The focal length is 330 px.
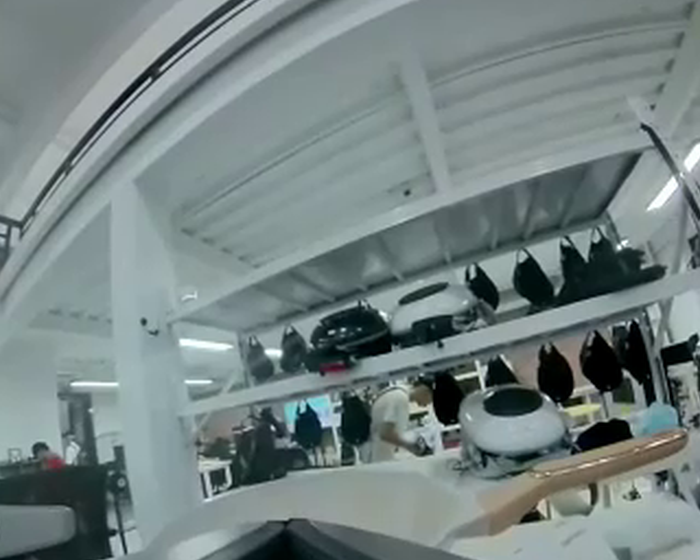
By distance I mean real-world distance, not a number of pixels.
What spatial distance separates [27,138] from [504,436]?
4.907 m

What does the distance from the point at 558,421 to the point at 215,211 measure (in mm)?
2419

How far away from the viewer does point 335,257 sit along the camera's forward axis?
125.2cm

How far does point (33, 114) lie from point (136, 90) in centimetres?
173.8

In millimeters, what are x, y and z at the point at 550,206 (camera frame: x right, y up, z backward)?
(765, 302, -1227)

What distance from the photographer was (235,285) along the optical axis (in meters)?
1.226

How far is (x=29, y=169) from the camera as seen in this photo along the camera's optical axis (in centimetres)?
293.6

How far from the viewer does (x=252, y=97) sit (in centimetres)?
139.2

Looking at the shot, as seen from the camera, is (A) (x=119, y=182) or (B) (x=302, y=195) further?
(B) (x=302, y=195)

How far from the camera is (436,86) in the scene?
6.197 ft

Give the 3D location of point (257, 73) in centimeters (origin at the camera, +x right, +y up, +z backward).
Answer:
(-36.6, 90.4, -133.3)

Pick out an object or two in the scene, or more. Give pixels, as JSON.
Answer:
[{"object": "pan", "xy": [357, 499]}]

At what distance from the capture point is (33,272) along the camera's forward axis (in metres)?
1.946

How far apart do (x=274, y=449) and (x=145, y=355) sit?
0.773m

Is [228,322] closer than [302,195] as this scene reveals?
Yes

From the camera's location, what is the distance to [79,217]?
5.666 feet

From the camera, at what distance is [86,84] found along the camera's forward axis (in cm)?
270.1

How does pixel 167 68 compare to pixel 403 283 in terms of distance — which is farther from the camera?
pixel 167 68
